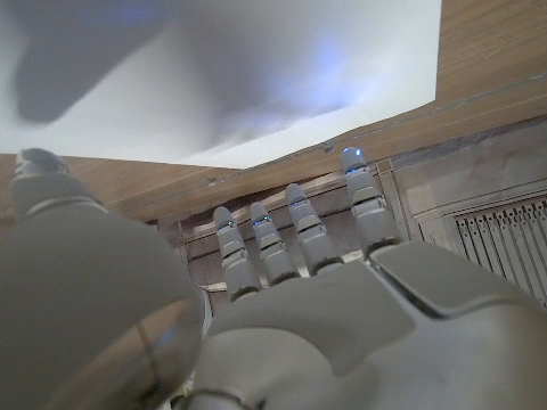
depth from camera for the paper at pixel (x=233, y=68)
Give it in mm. 119 mm from the camera.
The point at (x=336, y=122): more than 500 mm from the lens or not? No.
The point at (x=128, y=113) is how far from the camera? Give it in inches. Approximately 5.1 in.
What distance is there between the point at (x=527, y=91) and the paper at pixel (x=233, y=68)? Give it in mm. About 319 mm, straight-line.
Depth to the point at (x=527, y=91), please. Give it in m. Roughly 0.283 m from the viewpoint.
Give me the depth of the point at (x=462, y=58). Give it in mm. Approximately 170 mm.
